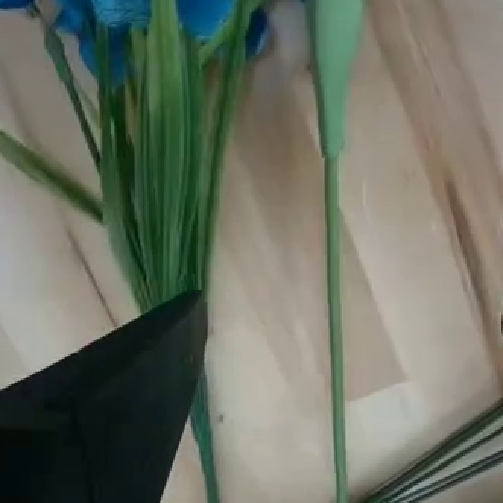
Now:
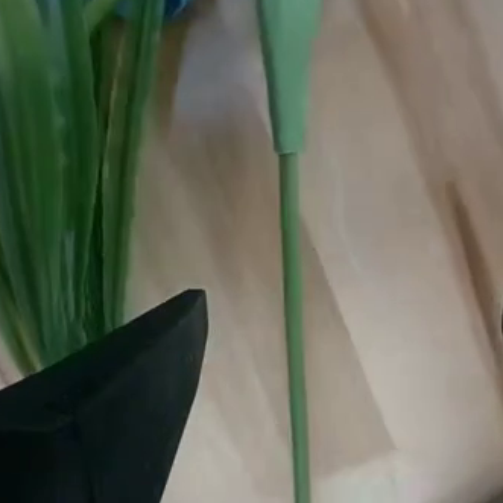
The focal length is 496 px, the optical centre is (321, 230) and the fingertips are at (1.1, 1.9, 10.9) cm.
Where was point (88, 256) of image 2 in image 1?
[189, 237]
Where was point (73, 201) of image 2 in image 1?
[185, 195]
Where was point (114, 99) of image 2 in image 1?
[210, 114]
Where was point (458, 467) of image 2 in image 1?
[454, 392]
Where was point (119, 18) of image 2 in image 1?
[215, 60]
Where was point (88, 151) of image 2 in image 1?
[197, 156]
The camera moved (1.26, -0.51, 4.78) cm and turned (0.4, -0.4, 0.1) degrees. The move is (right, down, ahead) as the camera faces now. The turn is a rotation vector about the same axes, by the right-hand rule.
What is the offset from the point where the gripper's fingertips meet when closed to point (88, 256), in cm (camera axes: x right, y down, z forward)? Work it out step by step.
Same point in image 1: (189, 237)
Lens distortion: small
With the camera's turn undone = (189, 237) rotated by (-0.4, 0.4, -0.1) degrees = (193, 241)
Parallax in x = 193 - 88 = 105 px
Pixels from centre = 193 - 321 = -128 px
Depth = (focal length · move right - pixels from centre · move ahead) / parallax = (496 · 1.26 - (-128) · 4.78) / 105 = (624.96 - (-611.84)) / 105 = 1236.8 / 105 = 11.8 cm
Right of the camera = (x - centre x) · depth / focal length = (88 - 321) · 11.8 / 496 = -5.5 cm
Down from the camera = (y - centre y) · depth / focal length = (256 - 230) · 11.8 / 496 = 0.6 cm
From the fingertips = (right, down, depth) - fingertips = (-5.5, 0.6, 11.8) - (1.1, 1.9, 10.9) = (-6.6, -1.3, 0.9) cm
Is that point where the fingertips would close? no
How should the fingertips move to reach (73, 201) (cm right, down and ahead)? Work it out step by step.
Same point in image 1: (185, 195)
Lens distortion: small
With the camera's turn undone = (185, 195) rotated by (-0.4, 0.4, -0.1) degrees = (189, 199)
Parallax in x = 189 - 73 = 116 px
Pixels from centre = 189 - 321 = -132 px
Depth = (focal length · move right - pixels from centre · move ahead) / parallax = (496 · 1.26 - (-132) · 4.78) / 116 = (624.96 - (-630.96)) / 116 = 1255.92 / 116 = 10.8 cm
Right of the camera = (x - centre x) · depth / focal length = (73 - 321) · 10.8 / 496 = -5.4 cm
Down from the camera = (y - centre y) · depth / focal length = (201 - 230) · 10.8 / 496 = -0.6 cm
From the fingertips = (right, down, depth) - fingertips = (-5.4, -0.6, 10.8) - (1.1, 1.9, 10.9) = (-6.5, -2.5, -0.1) cm
Is that point where the fingertips would close? no
